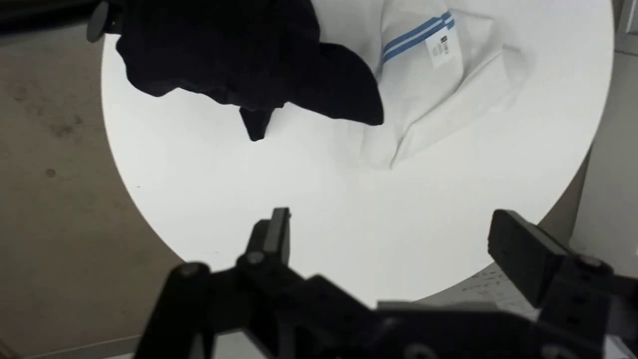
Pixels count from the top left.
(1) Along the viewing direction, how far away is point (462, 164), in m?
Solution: 0.648 meters
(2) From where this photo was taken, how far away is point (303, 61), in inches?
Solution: 13.5 inches
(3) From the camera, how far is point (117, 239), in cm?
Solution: 164.0 centimeters
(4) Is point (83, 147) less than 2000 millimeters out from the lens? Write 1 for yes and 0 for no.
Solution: 1
